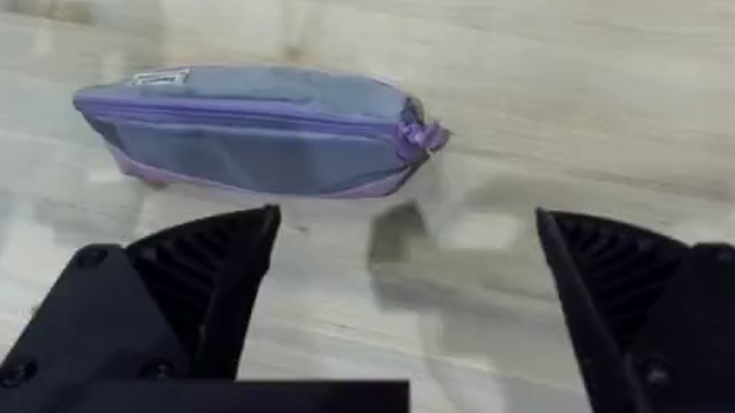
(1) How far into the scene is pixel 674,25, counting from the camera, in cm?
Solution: 38.0cm
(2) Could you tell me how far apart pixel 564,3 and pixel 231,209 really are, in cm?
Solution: 28.3cm
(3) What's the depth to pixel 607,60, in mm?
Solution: 388mm
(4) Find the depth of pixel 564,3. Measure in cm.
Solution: 39.2cm
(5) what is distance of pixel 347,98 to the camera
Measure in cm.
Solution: 36.1cm
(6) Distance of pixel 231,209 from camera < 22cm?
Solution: no
